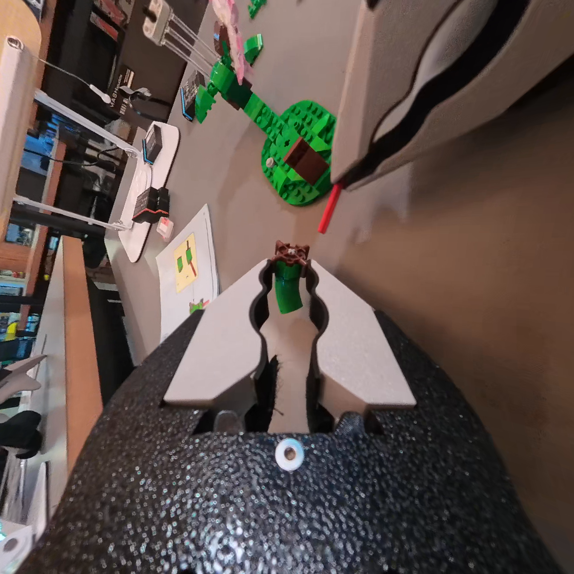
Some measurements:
Which sits closer to the camera, the point at <127, 258> or the point at <359, 275>, in this frame? Reply in plain English. The point at <359, 275>.
How far is the point at <215, 33> away from the point at <158, 395>? Reply in plain English. Somewhere around 257mm.
I'd like the distance from the camera to the point at <4, 353>. Reply in plain English. Somewhere near 3558mm.
Which is further into the scene, the point at <215, 33> or the point at <158, 395>? Reply in plain English. The point at <215, 33> lies farther out.
The point at <304, 136> closer than the point at <142, 176>? Yes or no? Yes
